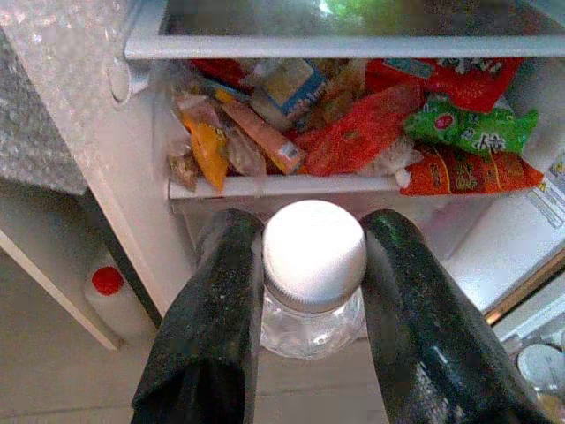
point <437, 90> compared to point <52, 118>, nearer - point <52, 118>
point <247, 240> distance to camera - 3.1 inches
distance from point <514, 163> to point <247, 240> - 22.3 inches
